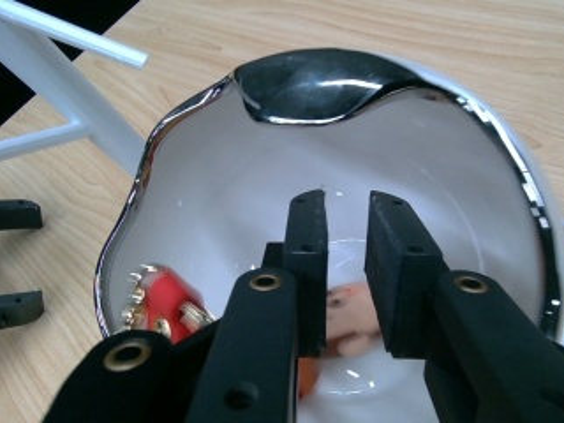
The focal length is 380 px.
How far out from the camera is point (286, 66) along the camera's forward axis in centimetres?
9.7

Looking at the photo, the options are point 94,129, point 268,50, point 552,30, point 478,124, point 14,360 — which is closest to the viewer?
point 478,124

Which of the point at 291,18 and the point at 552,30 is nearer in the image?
the point at 552,30

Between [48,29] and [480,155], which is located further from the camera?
[48,29]

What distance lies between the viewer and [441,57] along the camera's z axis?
240 millimetres

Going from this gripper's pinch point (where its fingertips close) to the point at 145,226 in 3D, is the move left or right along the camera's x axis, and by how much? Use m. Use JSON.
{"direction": "left", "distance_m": 0.065}

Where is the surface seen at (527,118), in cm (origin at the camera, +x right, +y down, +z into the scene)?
(13.4, -5.0, 19.6)

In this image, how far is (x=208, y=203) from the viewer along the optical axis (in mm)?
145

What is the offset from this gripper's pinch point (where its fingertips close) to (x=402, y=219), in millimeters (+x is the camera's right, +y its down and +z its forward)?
(10, -5, -21)

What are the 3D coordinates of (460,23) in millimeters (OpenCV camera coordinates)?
(121, -127, 248)

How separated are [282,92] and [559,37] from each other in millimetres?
218

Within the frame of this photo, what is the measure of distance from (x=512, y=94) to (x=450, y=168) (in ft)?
0.463

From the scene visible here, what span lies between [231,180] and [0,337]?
0.209m

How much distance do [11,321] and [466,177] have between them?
0.839ft

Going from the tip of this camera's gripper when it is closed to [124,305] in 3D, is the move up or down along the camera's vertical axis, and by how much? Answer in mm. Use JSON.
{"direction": "down", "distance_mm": 23}

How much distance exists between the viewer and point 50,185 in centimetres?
31.8

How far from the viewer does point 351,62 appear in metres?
0.091

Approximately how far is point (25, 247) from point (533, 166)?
0.320 meters

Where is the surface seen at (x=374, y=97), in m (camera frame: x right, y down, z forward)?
(0.021, -0.026, 0.085)

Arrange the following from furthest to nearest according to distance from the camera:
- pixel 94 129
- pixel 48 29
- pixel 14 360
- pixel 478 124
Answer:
pixel 14 360 > pixel 94 129 > pixel 48 29 > pixel 478 124

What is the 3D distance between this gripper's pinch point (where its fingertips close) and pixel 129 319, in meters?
0.069

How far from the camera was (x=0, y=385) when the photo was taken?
235 millimetres

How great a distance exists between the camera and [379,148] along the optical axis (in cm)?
11.7

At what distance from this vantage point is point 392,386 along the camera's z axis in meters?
0.154

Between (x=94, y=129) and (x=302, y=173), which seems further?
(x=94, y=129)

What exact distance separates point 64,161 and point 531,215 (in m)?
0.345

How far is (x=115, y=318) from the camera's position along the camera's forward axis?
12.2cm
